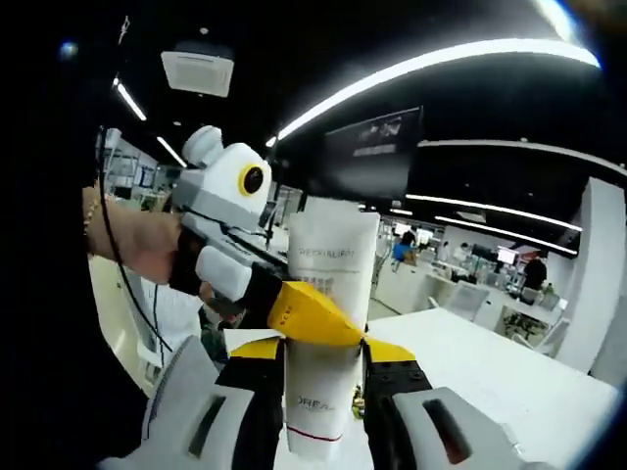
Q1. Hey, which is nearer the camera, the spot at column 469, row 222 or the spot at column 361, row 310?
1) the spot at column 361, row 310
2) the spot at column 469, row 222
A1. 1

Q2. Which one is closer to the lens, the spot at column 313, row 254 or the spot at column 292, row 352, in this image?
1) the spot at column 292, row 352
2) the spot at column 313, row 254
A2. 1

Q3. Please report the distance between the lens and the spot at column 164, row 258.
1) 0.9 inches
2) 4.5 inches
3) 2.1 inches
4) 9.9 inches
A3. 2

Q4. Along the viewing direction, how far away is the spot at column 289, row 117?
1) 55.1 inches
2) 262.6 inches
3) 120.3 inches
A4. 3

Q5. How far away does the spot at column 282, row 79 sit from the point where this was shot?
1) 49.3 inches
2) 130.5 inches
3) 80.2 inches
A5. 3

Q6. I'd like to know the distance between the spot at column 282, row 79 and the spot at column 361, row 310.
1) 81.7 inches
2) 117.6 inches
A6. 2

